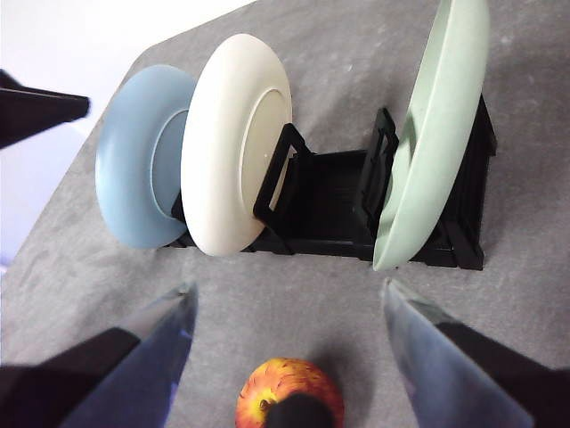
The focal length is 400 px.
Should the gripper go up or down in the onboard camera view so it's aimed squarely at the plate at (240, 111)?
up

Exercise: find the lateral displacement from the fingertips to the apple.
0.9 centimetres left

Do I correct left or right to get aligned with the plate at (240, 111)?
left

